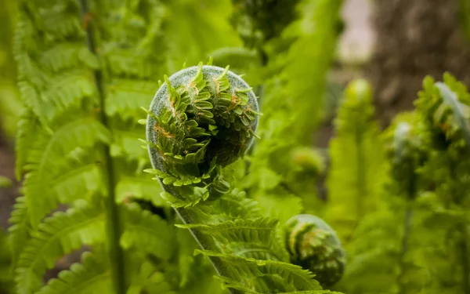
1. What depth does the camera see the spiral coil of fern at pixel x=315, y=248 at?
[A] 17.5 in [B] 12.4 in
B
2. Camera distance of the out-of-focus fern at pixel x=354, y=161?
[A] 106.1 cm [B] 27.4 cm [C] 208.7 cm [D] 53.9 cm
D
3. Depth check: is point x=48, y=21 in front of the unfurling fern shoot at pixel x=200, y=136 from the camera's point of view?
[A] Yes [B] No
B
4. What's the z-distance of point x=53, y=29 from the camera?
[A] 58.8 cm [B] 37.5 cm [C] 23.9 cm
B
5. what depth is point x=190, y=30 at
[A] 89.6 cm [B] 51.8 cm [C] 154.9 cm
B
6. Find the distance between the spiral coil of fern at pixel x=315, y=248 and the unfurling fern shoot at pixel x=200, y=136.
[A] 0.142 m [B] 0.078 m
B
